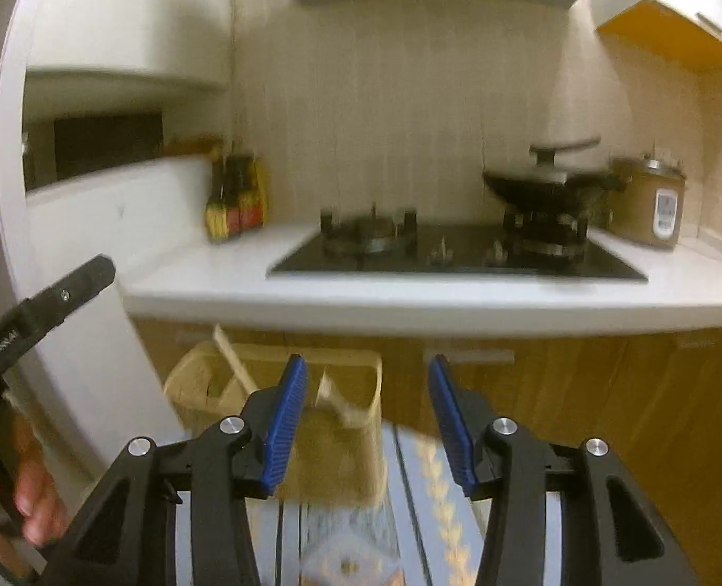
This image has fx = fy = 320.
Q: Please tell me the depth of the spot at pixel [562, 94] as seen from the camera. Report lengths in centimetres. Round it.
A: 72 cm
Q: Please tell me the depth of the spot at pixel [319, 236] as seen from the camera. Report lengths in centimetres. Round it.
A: 81 cm
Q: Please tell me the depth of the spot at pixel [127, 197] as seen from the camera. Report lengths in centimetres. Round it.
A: 57 cm
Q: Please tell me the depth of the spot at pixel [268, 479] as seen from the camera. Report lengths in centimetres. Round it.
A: 7 cm
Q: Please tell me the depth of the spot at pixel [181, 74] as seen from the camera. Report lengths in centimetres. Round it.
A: 65 cm
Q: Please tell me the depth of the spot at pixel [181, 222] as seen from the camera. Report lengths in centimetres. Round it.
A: 77 cm
